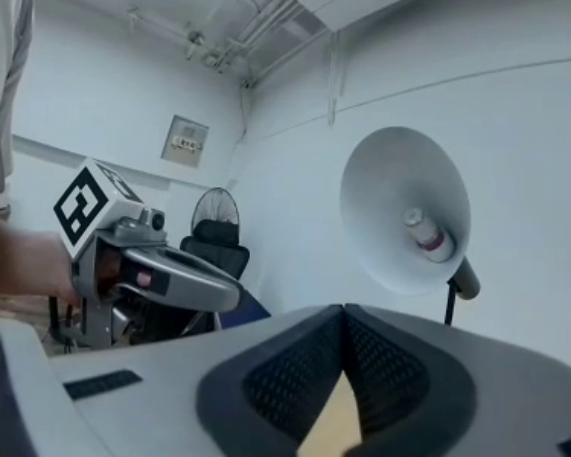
Prompt: From this vantage point, how far off is the spot at pixel column 500, row 186?
[A] 142.7 centimeters
[B] 69.5 centimeters
Response: [B] 69.5 centimeters

Prompt: Camera-to-spot at pixel column 277, row 47 range?
[A] 230.2 centimeters
[B] 1113.5 centimeters
[C] 2449.1 centimeters
[D] 506.2 centimeters
Response: [A] 230.2 centimeters

Prompt: Which one is less deep in the scene, the spot at pixel column 558, row 224 or the spot at pixel column 271, row 54?
[A] the spot at pixel column 558, row 224
[B] the spot at pixel column 271, row 54
Response: [A] the spot at pixel column 558, row 224

Prompt: Does the spot at pixel column 440, row 303 lie beyond 66 centimeters of the camera?
[A] Yes
[B] No
Response: [A] Yes

Prompt: The spot at pixel column 548, row 297 nearer to the lens than the spot at pixel column 259, row 195?
[A] Yes
[B] No
Response: [A] Yes

